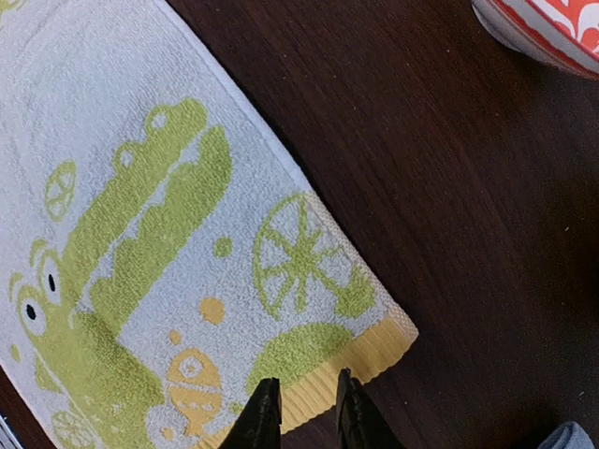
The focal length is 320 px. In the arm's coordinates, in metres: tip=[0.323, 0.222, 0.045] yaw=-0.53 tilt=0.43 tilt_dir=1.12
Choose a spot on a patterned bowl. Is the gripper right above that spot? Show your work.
Patterned bowl: pixel (531, 27)
Where the gripper would land: (311, 353)
Gap right in the image ≈ 0.075 m
Gap up in the image ≈ 0.116 m
Image right, in the arm's axes = (cos(yaw), sin(yaw)) = (cos(-0.53), sin(-0.53)) = (0.863, -0.506)
Image up, in the arm's axes = (-sin(yaw), cos(yaw)) = (0.506, 0.863)
Move = gap right × image right + gap up × image up = 0.075 × (0.863, -0.506) + 0.116 × (0.506, 0.863) = (0.123, 0.062) m
New position = tip + move = (0.323, 0.222) + (0.123, 0.062) = (0.446, 0.284) m
Distance to move = √(0.123² + 0.062²) = 0.138 m
Lined up (within 0.02 m)? 0.138 ≥ 0.02, so no
